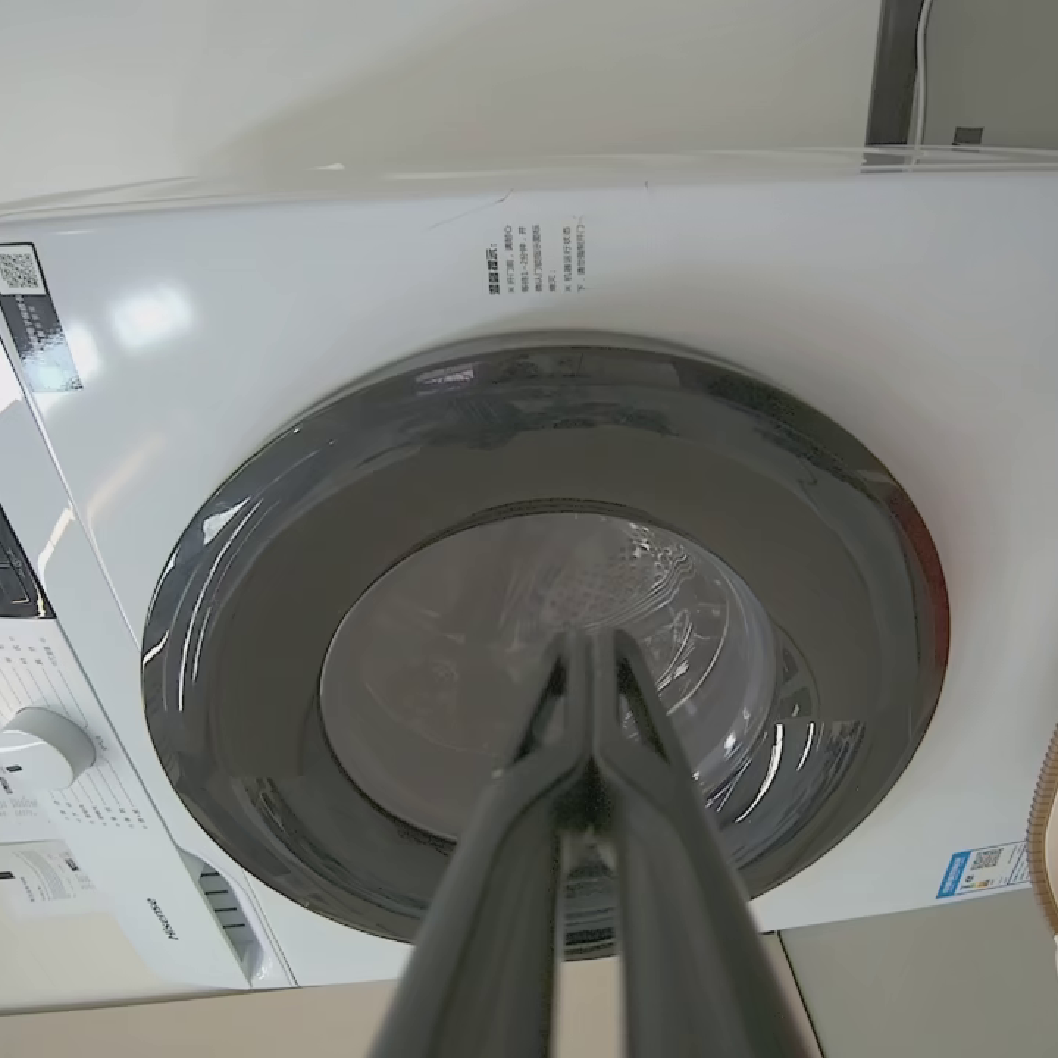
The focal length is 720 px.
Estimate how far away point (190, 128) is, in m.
0.804
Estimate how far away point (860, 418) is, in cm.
41.4
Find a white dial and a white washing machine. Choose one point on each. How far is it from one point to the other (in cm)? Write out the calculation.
White dial: at (46, 751), depth ≈ 47.7 cm
White washing machine: at (797, 413), depth ≈ 36.3 cm
Offset in the image plane ≈ 50.7 cm
Depth offset = 47.7 − 36.3 = 11.4 cm
Straight-line distance = √(offset in the image plane² + depth offset²) = √(50.7² + 11.4²) = 52.0 cm
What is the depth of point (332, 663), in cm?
44.3
